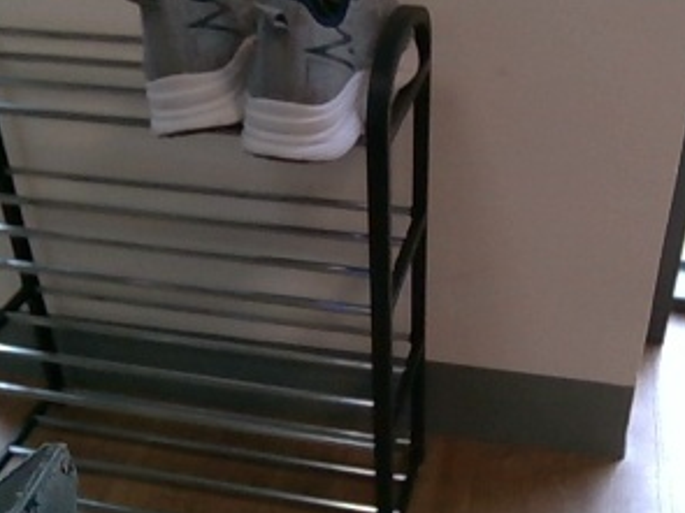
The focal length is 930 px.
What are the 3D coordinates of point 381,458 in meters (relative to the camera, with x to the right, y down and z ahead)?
(0.037, 0.189, 0.862)

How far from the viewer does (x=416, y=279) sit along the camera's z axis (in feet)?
2.93

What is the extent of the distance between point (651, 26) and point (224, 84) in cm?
34.0

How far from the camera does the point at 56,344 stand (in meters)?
1.11

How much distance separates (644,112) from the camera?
75.7 centimetres

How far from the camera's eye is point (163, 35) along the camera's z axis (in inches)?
27.06

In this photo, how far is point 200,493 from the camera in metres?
1.05

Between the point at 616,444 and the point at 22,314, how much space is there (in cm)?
67.1

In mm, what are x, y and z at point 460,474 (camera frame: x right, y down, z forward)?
(135, 249, 1045)

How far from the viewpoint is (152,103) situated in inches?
27.91

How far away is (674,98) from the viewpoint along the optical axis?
29.51 inches

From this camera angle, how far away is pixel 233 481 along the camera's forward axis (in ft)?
3.49

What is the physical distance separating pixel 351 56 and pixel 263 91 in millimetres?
69

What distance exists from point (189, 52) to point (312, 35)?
0.10m

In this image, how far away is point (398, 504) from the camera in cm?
100.4

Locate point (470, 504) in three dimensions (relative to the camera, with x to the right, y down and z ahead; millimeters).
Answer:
(141, 274, 1008)
